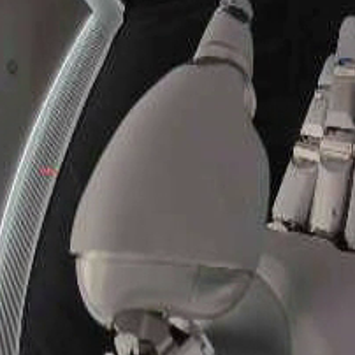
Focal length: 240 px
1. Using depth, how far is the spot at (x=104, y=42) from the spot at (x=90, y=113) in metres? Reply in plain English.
It's about 0.44 m.
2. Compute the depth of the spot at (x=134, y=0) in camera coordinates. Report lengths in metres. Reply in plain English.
Roughly 1.62 m.
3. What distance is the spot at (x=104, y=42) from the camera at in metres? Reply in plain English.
It's about 1.62 m away.
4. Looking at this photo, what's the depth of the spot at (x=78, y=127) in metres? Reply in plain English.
The camera is 1.58 m from the spot at (x=78, y=127).
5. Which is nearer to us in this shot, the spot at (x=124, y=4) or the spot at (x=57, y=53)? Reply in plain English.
The spot at (x=57, y=53) is closer.
